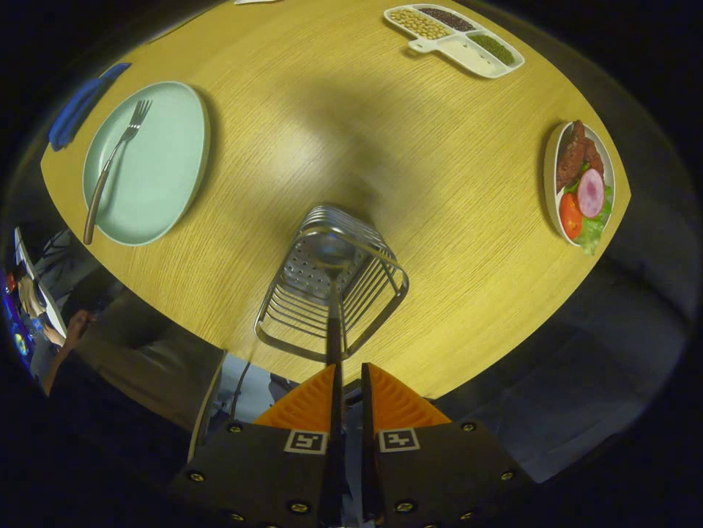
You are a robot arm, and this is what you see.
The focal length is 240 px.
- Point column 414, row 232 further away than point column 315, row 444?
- yep
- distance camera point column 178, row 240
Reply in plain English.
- 21.8 cm.
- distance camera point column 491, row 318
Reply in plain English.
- Close to 29.3 cm.
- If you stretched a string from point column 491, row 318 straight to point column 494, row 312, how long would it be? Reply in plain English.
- About 1.2 cm, straight-line.
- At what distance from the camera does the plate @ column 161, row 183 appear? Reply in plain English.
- Its depth is about 18.0 cm.
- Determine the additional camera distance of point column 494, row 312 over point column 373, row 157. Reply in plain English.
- 8.8 cm behind.
